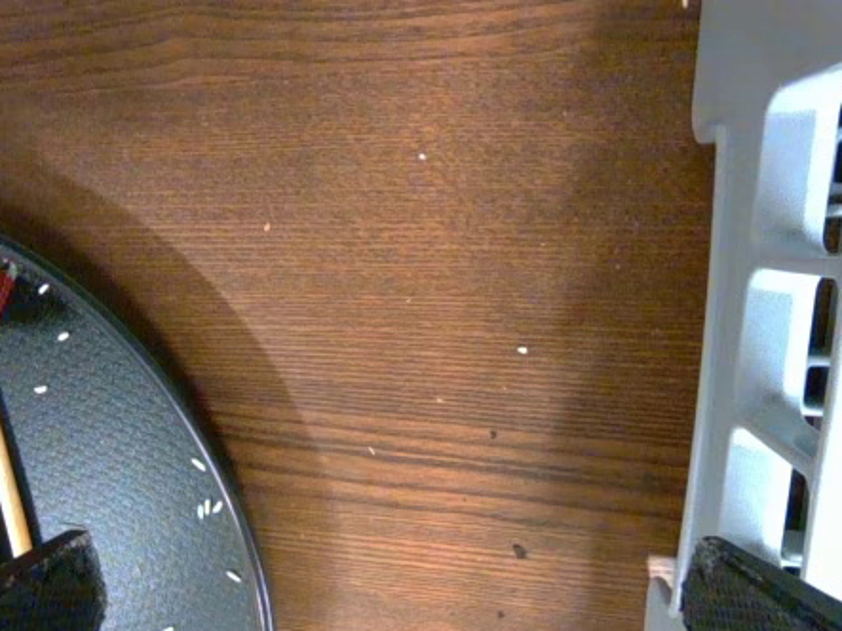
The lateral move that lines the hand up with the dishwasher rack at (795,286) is 9.6 centimetres right.
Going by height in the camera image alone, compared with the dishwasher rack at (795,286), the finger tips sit lower.
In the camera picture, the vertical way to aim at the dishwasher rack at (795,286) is up.
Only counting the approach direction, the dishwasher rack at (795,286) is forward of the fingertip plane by 6.7 centimetres.
